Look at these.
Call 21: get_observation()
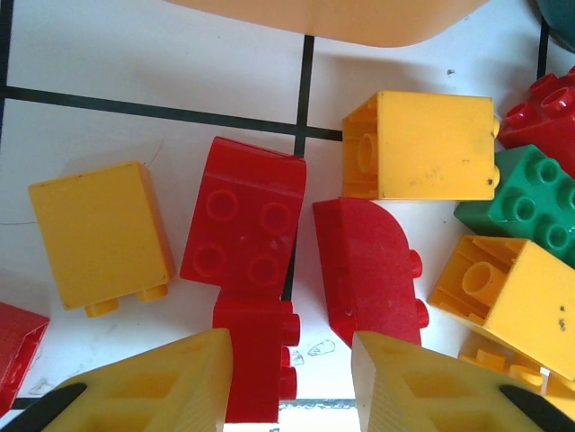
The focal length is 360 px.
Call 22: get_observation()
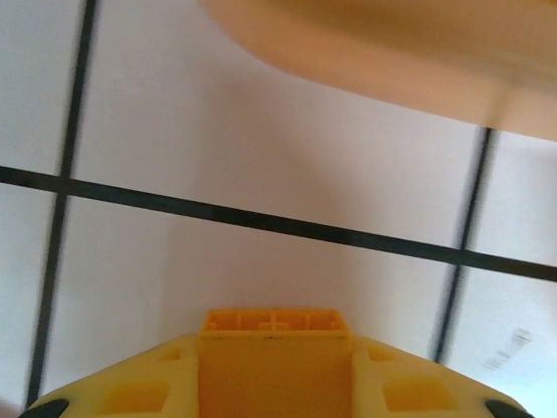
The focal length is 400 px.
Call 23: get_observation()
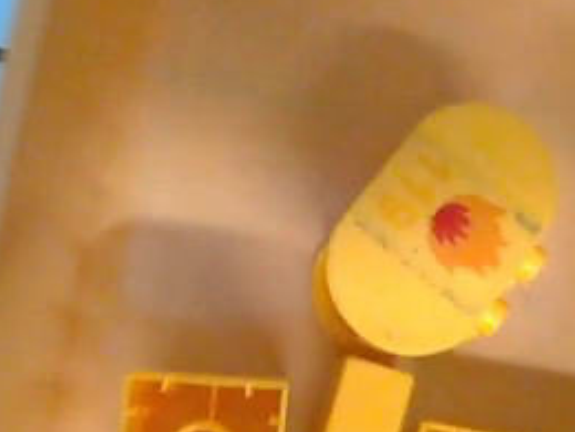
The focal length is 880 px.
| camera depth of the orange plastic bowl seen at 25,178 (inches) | 6.6 |
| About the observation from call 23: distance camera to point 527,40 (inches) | 9.4 |
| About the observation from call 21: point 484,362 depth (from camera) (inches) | 5.1 |
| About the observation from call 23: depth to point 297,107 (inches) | 9.1 |
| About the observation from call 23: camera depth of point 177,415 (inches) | 6.9 |
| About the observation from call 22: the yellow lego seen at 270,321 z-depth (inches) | 3.4 |
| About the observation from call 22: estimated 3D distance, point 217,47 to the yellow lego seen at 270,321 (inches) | 2.5 |
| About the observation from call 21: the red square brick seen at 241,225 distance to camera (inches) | 4.2 |
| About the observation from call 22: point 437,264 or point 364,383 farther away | point 437,264 |
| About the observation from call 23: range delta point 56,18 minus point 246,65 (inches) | -2.4 |
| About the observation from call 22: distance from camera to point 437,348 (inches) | 4.0 |
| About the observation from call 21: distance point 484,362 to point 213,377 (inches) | 4.2 |
